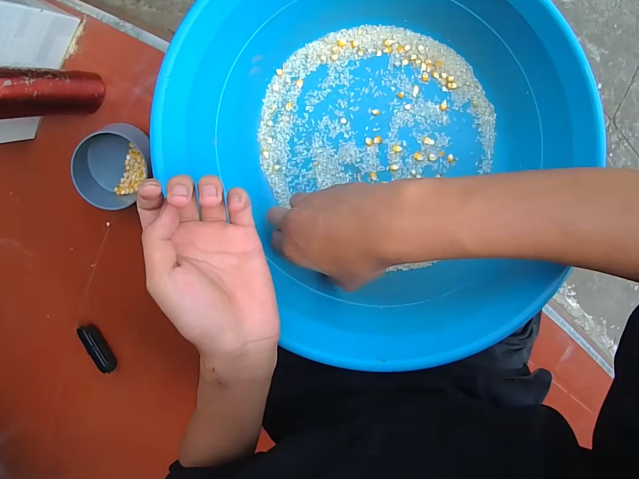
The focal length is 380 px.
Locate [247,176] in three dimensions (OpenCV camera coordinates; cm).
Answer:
(-7.6, -6.7, 39.3)

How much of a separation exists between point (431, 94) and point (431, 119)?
0.029 m

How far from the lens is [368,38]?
0.381m

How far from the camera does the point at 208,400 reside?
28.1 cm

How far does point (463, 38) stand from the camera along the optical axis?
0.342 m

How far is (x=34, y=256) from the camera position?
0.645 meters

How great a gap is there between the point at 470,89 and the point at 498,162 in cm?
8.6

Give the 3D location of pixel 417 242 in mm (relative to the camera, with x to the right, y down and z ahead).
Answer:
(65, 2, 246)

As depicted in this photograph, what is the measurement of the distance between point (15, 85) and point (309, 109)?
37.5 centimetres

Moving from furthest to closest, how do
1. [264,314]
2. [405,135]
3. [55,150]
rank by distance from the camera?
[55,150] → [405,135] → [264,314]

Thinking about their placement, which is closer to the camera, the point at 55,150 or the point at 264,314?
the point at 264,314

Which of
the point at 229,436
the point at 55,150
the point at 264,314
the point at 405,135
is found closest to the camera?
the point at 264,314

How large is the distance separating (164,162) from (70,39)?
46.4 centimetres

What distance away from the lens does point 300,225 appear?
312mm

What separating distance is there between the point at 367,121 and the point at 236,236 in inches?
8.11

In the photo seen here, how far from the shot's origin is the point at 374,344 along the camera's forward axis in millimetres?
303

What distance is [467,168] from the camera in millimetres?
392

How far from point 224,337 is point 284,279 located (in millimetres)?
125

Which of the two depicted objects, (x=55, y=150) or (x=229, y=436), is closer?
(x=229, y=436)

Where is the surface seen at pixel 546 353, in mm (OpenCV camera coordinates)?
(400, 193, 552)

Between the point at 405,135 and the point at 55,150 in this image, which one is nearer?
the point at 405,135

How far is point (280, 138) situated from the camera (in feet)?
1.357

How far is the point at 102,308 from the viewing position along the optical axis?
652 millimetres
